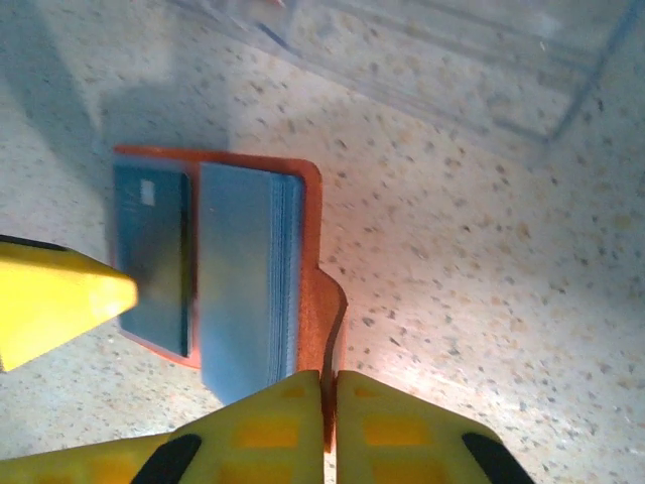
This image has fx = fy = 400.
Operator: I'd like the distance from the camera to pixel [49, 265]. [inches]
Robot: About 6.5 inches from the camera.
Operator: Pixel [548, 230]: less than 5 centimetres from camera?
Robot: No.
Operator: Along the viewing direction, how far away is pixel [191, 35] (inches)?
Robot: 6.5 inches or so.
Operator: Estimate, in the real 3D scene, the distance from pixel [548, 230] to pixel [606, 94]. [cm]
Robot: Best guess: 3.8 centimetres.
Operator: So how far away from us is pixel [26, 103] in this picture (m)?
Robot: I'd say 0.231 metres.
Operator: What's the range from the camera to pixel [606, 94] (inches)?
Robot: It's 4.0 inches away.
